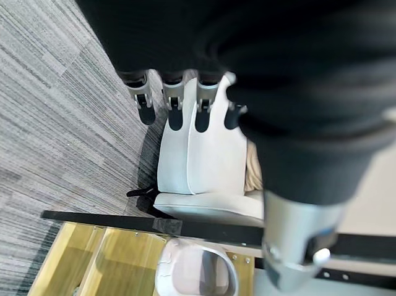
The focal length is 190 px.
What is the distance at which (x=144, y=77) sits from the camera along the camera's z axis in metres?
0.121

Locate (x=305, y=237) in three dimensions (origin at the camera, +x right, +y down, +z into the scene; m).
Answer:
(0.040, 0.031, 0.076)

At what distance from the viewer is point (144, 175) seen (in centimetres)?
78.1

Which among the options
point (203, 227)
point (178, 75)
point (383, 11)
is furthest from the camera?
point (203, 227)

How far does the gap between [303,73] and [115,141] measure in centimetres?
72.0

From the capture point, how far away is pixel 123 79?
0.350ft

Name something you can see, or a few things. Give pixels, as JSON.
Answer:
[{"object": "pale chair", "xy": [198, 179]}]

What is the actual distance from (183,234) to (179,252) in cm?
2.2

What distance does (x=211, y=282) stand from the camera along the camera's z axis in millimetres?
298

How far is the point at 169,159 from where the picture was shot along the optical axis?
0.701 meters

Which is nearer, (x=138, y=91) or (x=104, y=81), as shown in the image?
(x=138, y=91)

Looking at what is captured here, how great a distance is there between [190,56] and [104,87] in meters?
0.708

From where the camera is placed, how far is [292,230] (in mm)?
76

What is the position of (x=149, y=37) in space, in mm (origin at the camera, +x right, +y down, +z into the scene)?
(-17, -39, 62)

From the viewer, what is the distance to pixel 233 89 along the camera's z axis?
61 millimetres

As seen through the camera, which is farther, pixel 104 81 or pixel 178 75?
pixel 104 81

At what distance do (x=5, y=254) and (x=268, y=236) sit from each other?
0.624 meters

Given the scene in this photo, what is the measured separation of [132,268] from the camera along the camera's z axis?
383mm
